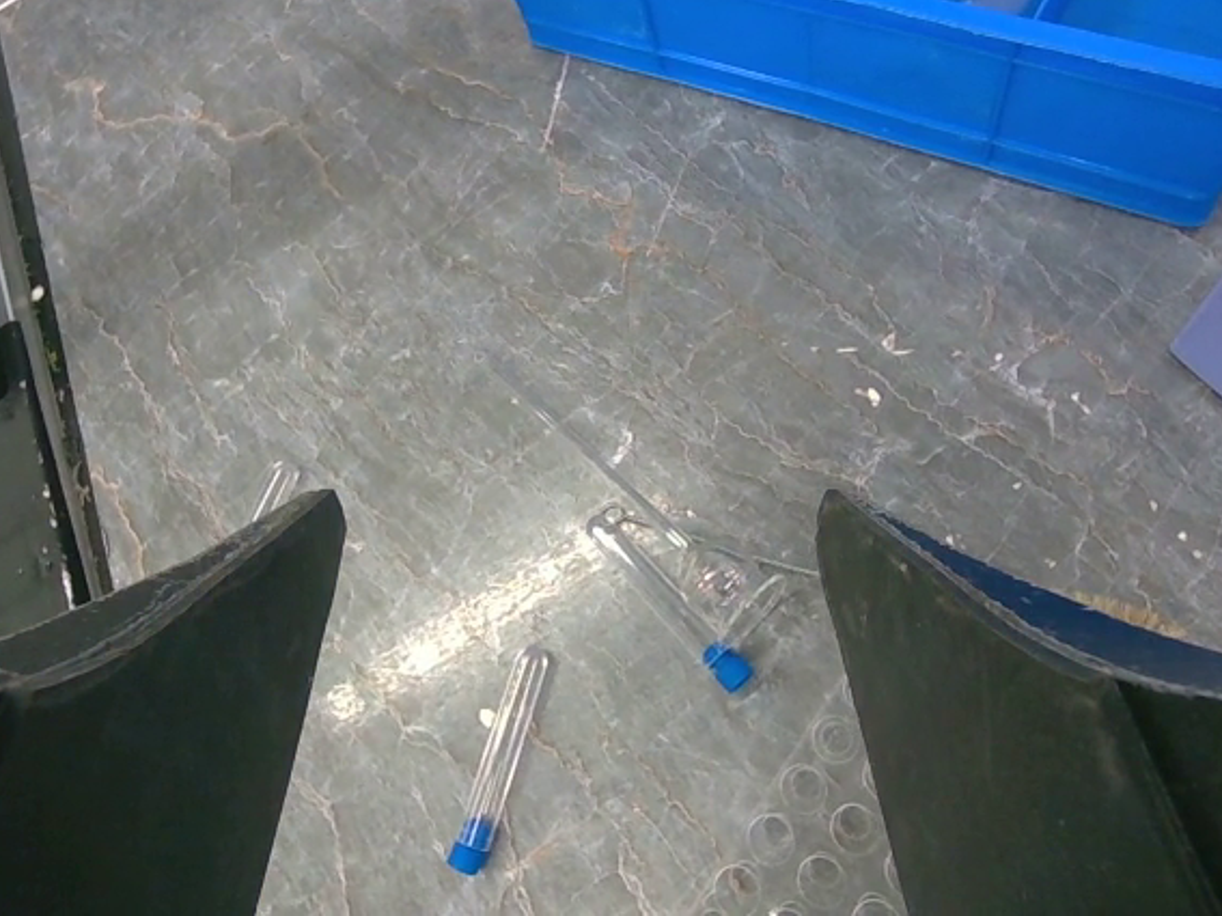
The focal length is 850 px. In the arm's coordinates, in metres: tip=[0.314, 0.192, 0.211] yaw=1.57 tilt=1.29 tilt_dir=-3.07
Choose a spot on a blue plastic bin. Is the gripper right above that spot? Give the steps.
Blue plastic bin: at (1132, 91)
Where the gripper would land: (702, 655)
Error right in the picture ≈ 0.168 m
Error up in the picture ≈ 0.173 m
Picture right, in the arm's axes = (cos(yaw), sin(yaw)) = (cos(1.57), sin(1.57)) = (0.001, 1.000)
Picture up, in the arm's axes = (-sin(yaw), cos(yaw)) = (-1.000, 0.001)
Move = error right · picture right + error up · picture up = 0.168 · (0.001, 1.000) + 0.173 · (-1.000, 0.001) = (-0.173, 0.168) m
New position = tip + move = (0.314, 0.192) + (-0.173, 0.168) = (0.141, 0.360) m
Distance to move = √((-0.173)² + 0.168²) = 0.241 m
Lined up (within 0.02 m)? 0.241 ≥ 0.02, so no
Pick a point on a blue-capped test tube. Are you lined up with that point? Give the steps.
Blue-capped test tube: at (470, 852)
Where the gripper would land: (702, 655)
Error right in the picture ≈ -0.091 m
Error up in the picture ≈ -0.067 m
Picture right, in the arm's axes = (cos(yaw), sin(yaw)) = (cos(1.57), sin(1.57)) = (0.001, 1.000)
Picture up, in the arm's axes = (-sin(yaw), cos(yaw)) = (-1.000, 0.001)
Move = error right · picture right + error up · picture up = -0.091 · (0.001, 1.000) + (-0.067) · (-1.000, 0.001) = (0.067, -0.091) m
New position = tip + move = (0.314, 0.192) + (0.067, -0.091) = (0.381, 0.101) m
Distance to move = √(0.067² + (-0.091)²) = 0.113 m
Lined up (within 0.02 m)? 0.113 ≥ 0.02, so no
